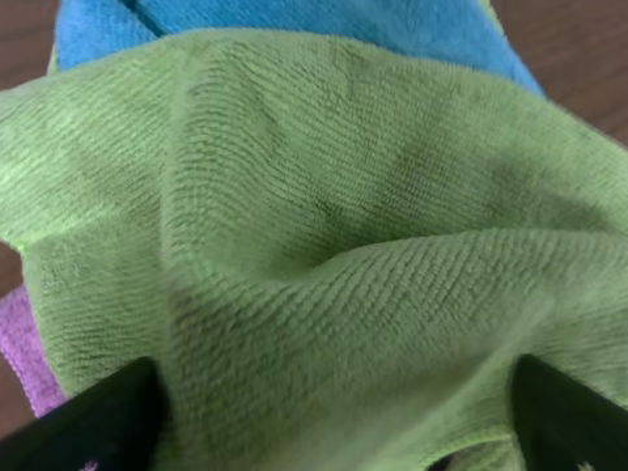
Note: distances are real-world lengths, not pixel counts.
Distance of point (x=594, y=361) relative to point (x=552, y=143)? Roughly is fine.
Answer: 0.06 m or so.
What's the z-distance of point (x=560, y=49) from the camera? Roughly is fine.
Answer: It's roughly 0.20 m from the lens.
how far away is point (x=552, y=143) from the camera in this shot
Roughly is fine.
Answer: Approximately 0.11 m.
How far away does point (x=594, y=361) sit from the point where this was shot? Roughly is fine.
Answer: It's 0.10 m away.
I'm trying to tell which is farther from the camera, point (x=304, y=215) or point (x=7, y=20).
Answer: My answer is point (x=7, y=20).
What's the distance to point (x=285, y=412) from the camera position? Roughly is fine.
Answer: I'd say 0.08 m.
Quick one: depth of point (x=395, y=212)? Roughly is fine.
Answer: The camera is 0.10 m from point (x=395, y=212).
